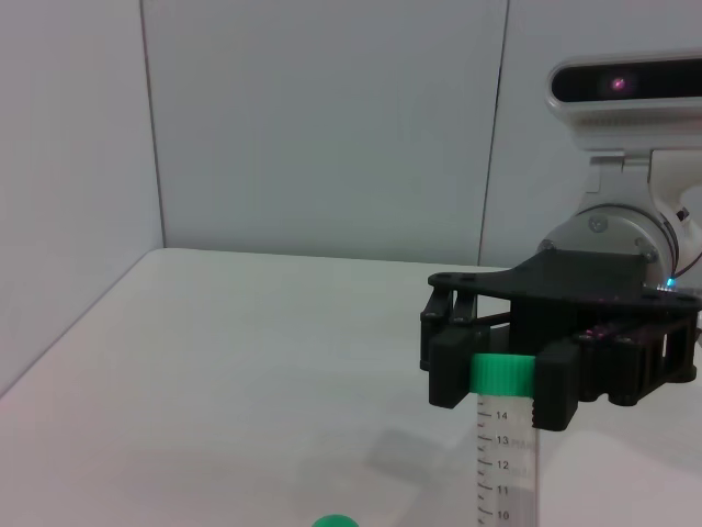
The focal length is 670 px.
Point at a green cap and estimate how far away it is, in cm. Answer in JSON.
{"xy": [498, 373], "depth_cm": 25.6}
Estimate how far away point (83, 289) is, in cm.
63.5
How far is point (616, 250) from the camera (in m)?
0.338
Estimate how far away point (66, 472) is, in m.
0.448
